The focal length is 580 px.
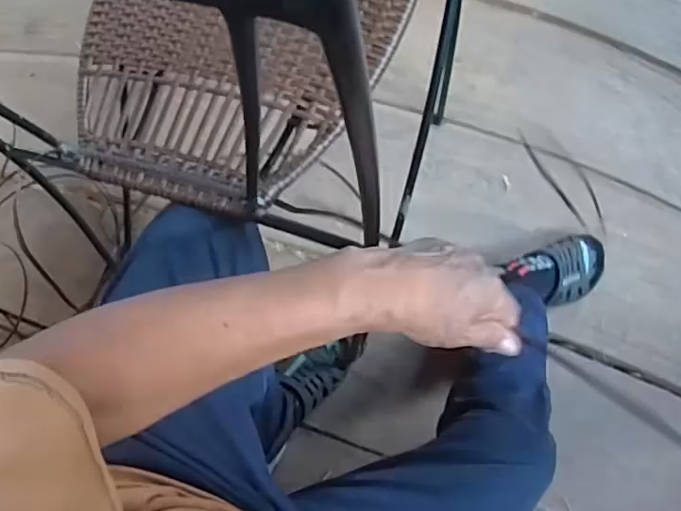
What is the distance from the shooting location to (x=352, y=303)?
13.45 inches

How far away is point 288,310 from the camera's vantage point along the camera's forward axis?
0.328 metres

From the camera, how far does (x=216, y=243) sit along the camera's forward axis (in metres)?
0.511

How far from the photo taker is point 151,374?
29.3cm

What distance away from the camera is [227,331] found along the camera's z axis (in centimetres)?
30.9

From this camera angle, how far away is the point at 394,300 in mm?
356

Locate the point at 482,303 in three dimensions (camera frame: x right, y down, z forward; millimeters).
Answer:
(96, 29, 381)

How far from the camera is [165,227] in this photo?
1.666ft

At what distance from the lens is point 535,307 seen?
0.827 meters

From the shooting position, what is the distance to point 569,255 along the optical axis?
898mm

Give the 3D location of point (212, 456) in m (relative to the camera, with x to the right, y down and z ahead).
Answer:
(-0.098, 0.161, 0.438)

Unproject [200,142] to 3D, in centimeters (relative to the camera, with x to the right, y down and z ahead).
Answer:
(-12.8, -10.8, 53.4)
